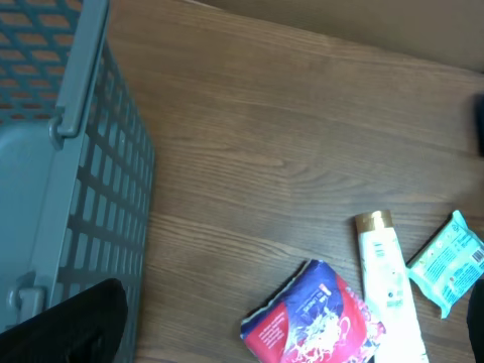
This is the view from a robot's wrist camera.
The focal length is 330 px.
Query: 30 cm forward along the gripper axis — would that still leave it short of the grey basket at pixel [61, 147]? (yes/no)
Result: no
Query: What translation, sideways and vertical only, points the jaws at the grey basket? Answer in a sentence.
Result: The move is 14 cm to the left and 0 cm up.
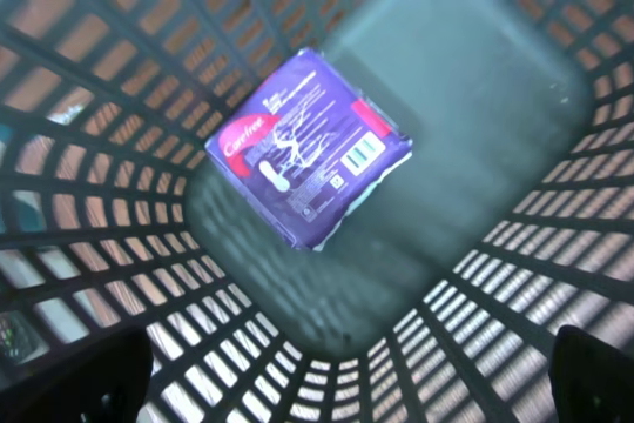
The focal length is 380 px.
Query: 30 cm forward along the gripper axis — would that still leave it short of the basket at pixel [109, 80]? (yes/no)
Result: no
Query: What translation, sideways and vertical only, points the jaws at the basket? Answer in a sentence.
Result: The move is 14 cm to the left and 4 cm up.
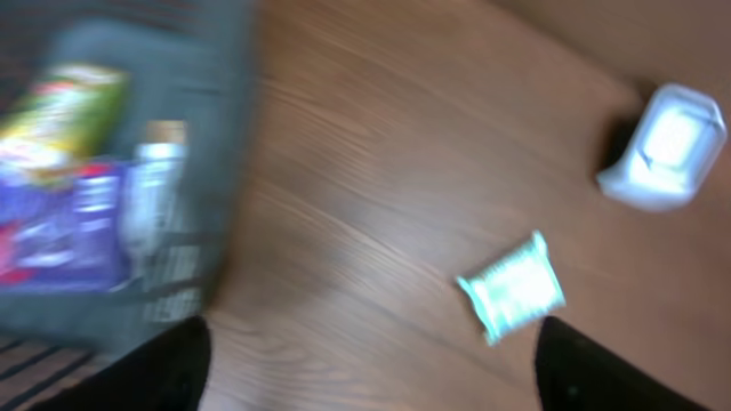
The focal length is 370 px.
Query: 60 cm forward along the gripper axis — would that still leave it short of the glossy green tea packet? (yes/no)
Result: no
